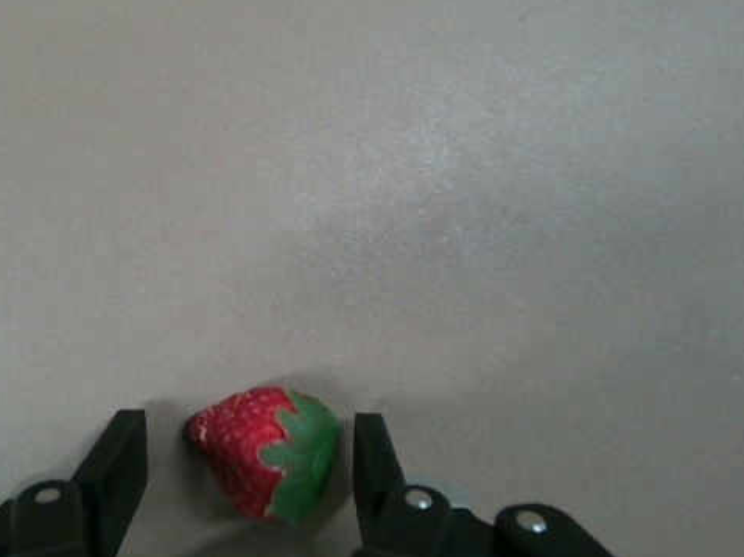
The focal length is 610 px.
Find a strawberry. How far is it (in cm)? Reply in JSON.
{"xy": [266, 441], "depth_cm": 13.7}
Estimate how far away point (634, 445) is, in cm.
16.7
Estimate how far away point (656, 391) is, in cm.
16.9
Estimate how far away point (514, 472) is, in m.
0.163
